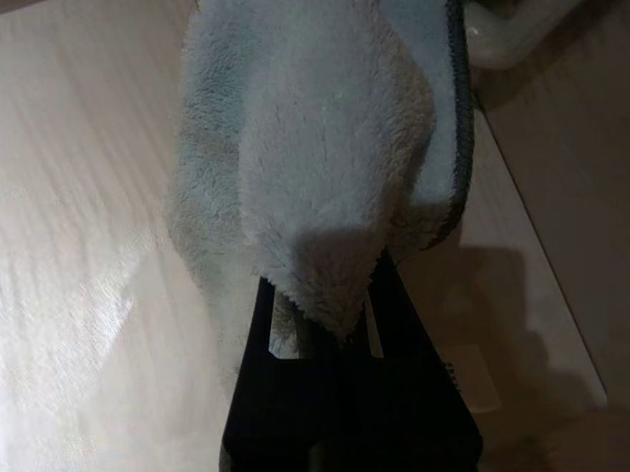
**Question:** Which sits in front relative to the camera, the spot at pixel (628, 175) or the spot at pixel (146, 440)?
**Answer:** spot at pixel (628, 175)

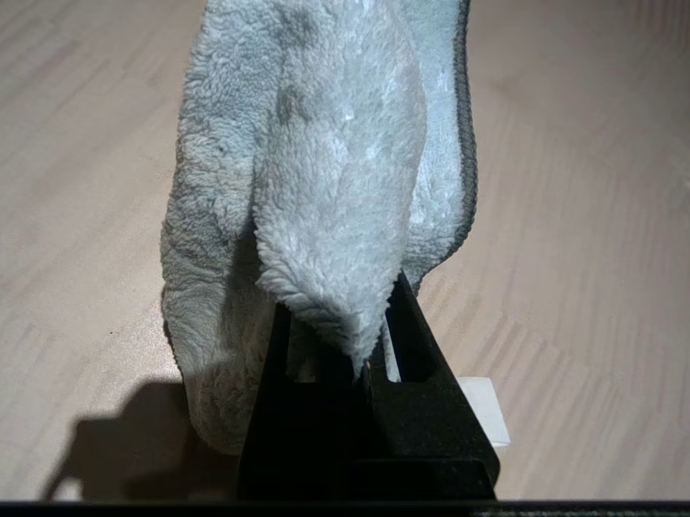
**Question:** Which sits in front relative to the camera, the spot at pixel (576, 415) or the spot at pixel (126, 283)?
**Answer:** spot at pixel (126, 283)

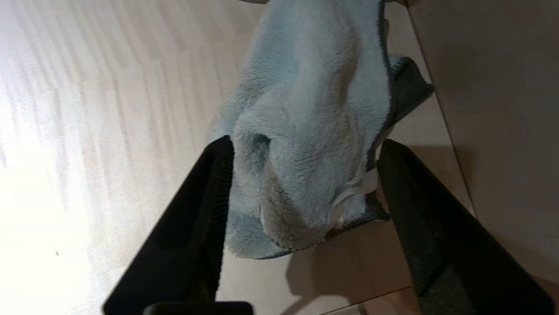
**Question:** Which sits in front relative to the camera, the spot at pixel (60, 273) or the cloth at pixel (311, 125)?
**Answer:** cloth at pixel (311, 125)

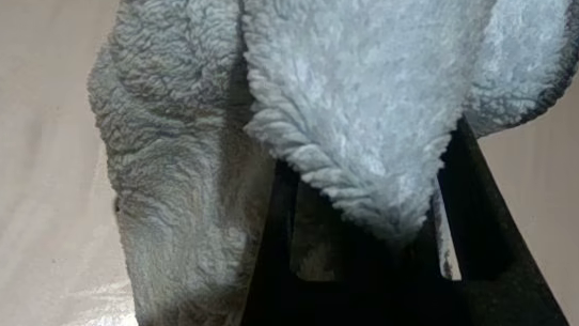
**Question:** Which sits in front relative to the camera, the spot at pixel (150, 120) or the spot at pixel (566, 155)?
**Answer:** spot at pixel (150, 120)

